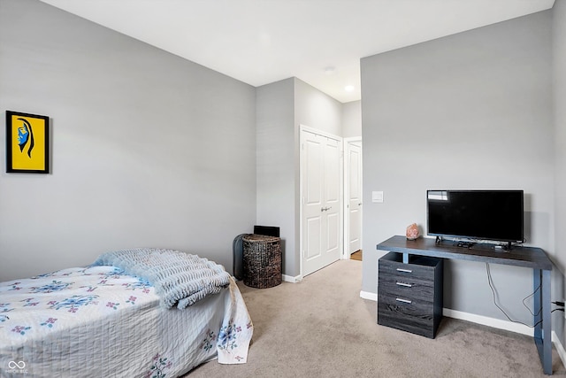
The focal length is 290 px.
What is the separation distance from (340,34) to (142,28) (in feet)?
5.98

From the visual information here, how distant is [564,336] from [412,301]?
983 mm

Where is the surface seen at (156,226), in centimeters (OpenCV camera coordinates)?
(-129, 38, 298)

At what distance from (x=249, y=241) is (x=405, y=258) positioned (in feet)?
5.96

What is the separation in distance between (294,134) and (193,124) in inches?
49.5

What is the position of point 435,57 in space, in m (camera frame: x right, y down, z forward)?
(1.49, -1.29, 2.87)

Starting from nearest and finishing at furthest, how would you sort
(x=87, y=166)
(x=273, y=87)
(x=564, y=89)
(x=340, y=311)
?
(x=564, y=89)
(x=87, y=166)
(x=340, y=311)
(x=273, y=87)

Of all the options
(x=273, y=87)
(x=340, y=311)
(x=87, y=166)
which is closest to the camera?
(x=87, y=166)

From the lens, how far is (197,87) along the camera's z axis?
3.39m

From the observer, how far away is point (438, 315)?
101 inches

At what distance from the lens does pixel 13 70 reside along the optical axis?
6.93 ft

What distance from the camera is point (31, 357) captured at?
1.35 metres

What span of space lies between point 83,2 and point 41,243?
74.2 inches

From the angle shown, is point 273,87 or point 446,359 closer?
point 446,359

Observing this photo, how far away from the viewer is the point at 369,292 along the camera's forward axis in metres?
3.25

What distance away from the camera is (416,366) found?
2.04 meters

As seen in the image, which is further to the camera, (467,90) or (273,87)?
(273,87)

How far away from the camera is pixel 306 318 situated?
281 centimetres

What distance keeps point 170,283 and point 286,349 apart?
1.06 meters

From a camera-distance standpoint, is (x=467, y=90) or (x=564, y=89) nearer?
(x=564, y=89)

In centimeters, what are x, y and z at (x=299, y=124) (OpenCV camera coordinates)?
(22, -86, 389)

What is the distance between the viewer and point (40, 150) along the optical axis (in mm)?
2215

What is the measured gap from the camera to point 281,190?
3.93 metres
